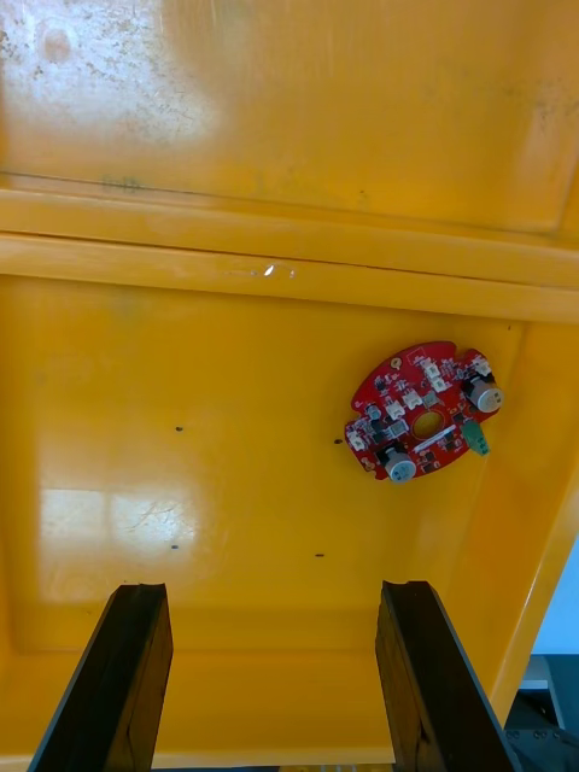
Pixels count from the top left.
| the circuit board real width | 8.8 centimeters |
| the circuit board at pixel x=425, y=408 to the glossy yellow bin at pixel x=196, y=263 dist | 16.0 centimeters |
